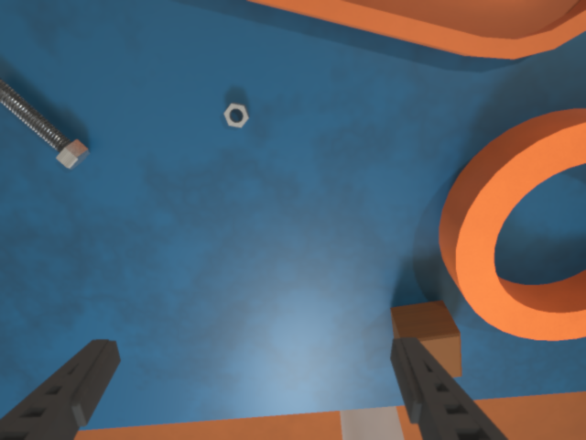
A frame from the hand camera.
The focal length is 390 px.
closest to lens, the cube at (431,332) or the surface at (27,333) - the cube at (431,332)
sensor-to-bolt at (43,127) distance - 6.8 inches
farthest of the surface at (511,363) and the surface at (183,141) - the surface at (511,363)
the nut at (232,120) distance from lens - 6.9 inches
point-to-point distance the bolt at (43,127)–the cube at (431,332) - 8.1 inches
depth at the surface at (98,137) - 7.2 inches
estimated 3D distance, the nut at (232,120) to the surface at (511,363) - 8.4 inches
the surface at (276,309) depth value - 8.7 inches
